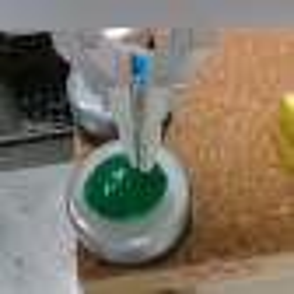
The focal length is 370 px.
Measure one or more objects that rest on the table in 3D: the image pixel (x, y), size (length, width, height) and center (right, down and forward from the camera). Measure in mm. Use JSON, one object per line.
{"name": "round silver tin", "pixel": [155, 232], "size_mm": [67, 63, 34], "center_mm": [-9, 35, 212]}

